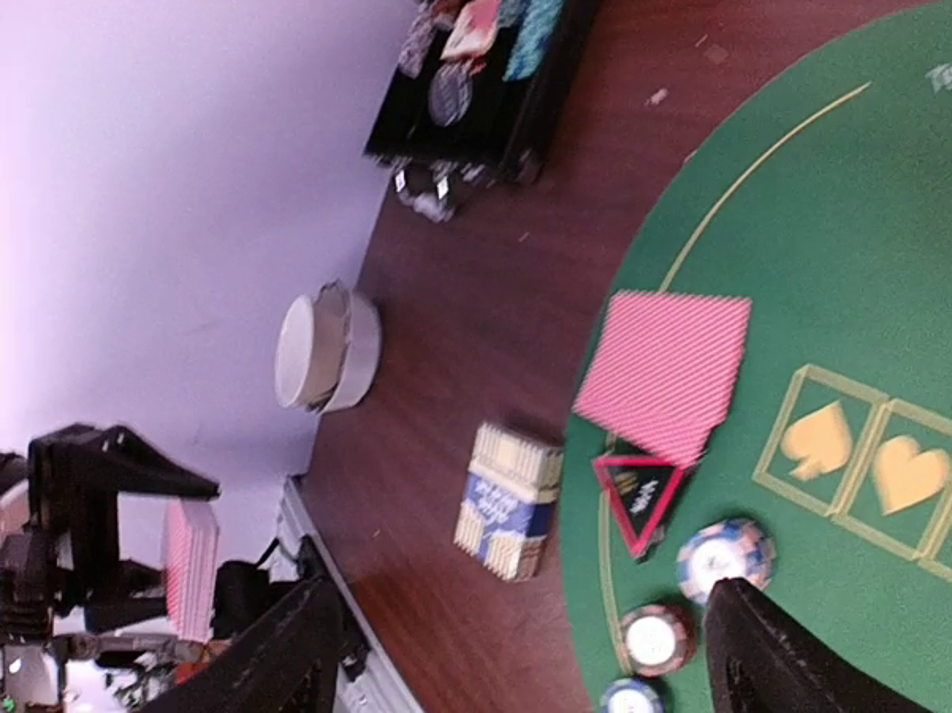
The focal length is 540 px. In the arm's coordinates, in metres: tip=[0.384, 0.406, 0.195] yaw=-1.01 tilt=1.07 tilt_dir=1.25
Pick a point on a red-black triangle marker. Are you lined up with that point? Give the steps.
Red-black triangle marker: pixel (639, 482)
Where the gripper would land if lowered vertically: (821, 532)
Error right in the picture ≈ -0.092 m
Error up in the picture ≈ 0.033 m
Picture right, in the arm's axes = (cos(yaw), sin(yaw)) = (cos(-1.01), sin(-1.01)) = (0.532, -0.847)
Picture up, in the arm's axes = (-sin(yaw), cos(yaw)) = (0.847, 0.532)
Move = error right * picture right + error up * picture up = -0.092 * (0.532, -0.847) + 0.033 * (0.847, 0.532) = (-0.021, 0.095) m
Goal = tip + move = (0.384, 0.406) + (-0.021, 0.095) = (0.363, 0.501) m
Length of the move = sqrt((-0.021)^2 + 0.095^2) = 0.097 m
Lined up (within 0.02 m)? 0.097 >= 0.02, so no
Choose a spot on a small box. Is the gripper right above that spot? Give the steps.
Small box: pixel (512, 490)
Where the gripper would land if lowered vertically: (821, 532)
Error right in the picture ≈ -0.185 m
Error up in the picture ≈ 0.033 m
Picture right, in the arm's axes = (cos(yaw), sin(yaw)) = (cos(-1.01), sin(-1.01)) = (0.532, -0.847)
Picture up, in the arm's axes = (-sin(yaw), cos(yaw)) = (0.847, 0.532)
Move = error right * picture right + error up * picture up = -0.185 * (0.532, -0.847) + 0.033 * (0.847, 0.532) = (-0.070, 0.174) m
Goal = tip + move = (0.384, 0.406) + (-0.070, 0.174) = (0.314, 0.580) m
Length of the move = sqrt((-0.070)^2 + 0.174^2) = 0.188 m
Lined up (within 0.02 m)? 0.188 >= 0.02, so no
